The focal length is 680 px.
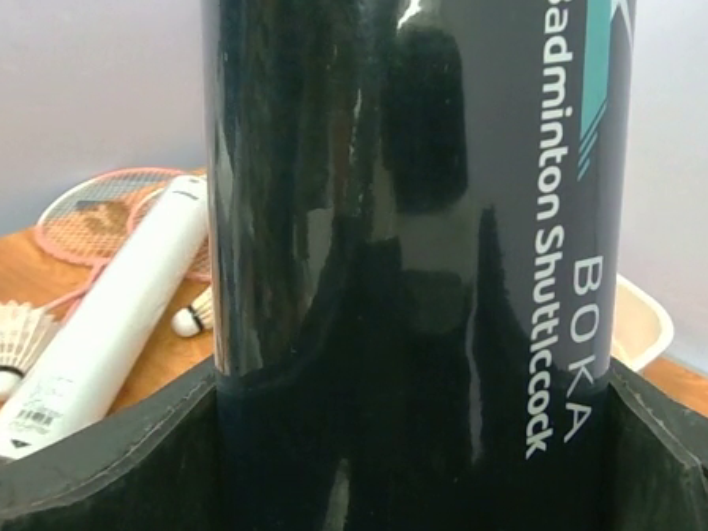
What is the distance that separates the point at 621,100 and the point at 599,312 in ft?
0.10

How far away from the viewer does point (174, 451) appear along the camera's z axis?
0.345ft

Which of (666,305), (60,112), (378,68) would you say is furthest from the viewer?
(60,112)

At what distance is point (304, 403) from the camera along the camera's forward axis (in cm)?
9.5

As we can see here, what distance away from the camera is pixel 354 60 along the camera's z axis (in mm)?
83

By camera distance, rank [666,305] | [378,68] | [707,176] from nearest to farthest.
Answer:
[378,68], [707,176], [666,305]

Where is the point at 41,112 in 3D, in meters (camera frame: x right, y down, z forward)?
(-0.367, -0.181, 0.838)

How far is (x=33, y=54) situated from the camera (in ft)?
2.65

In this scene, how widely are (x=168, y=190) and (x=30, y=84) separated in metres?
0.23

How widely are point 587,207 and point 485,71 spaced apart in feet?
0.08

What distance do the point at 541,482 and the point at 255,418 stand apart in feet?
0.14

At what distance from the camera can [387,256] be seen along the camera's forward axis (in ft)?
0.29

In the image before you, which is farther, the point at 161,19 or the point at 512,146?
the point at 161,19

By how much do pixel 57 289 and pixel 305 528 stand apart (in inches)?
27.15

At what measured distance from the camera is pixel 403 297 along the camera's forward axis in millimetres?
89

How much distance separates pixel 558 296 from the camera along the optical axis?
9.3 cm

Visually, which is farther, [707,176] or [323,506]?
[707,176]

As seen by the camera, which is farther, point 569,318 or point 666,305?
point 666,305

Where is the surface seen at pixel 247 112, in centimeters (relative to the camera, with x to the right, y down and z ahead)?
(-1.4, -2.0, 9.1)

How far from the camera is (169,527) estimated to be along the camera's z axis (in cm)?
10.3

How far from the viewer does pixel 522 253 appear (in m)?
0.09

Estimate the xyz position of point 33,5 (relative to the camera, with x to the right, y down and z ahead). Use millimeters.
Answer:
(-353, -288, 786)

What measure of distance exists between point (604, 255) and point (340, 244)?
40 mm
